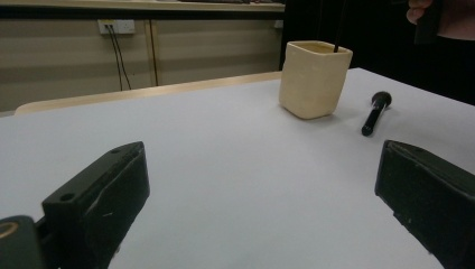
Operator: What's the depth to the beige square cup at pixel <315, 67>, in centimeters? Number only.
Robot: 34.6
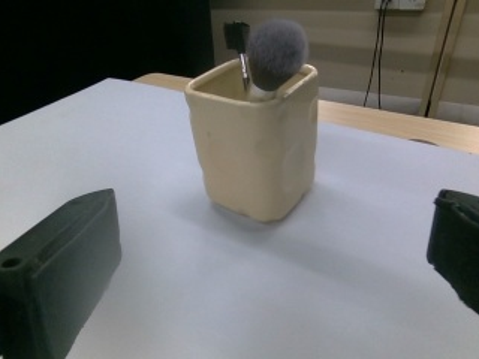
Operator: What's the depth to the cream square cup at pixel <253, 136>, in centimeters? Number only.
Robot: 21.2
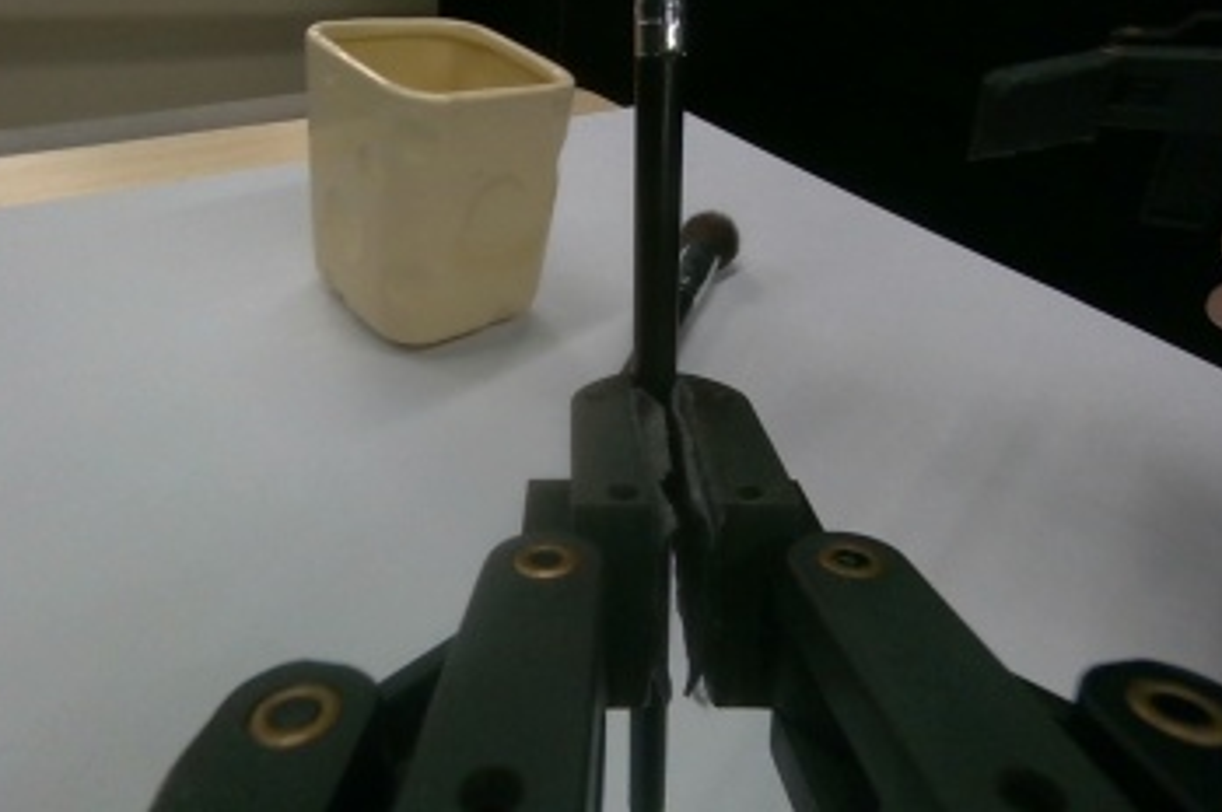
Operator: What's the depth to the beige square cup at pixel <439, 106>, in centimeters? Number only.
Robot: 24.9
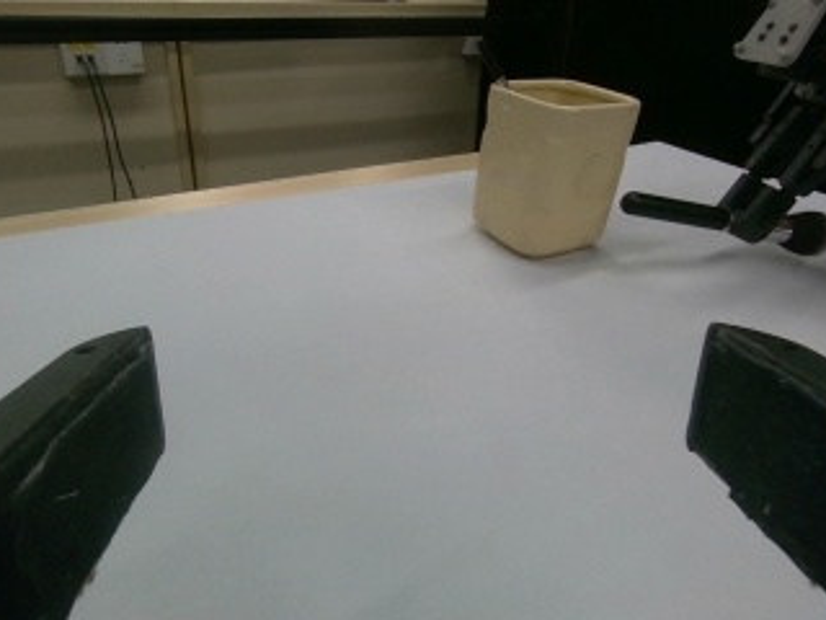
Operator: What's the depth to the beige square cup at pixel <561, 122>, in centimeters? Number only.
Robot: 34.7
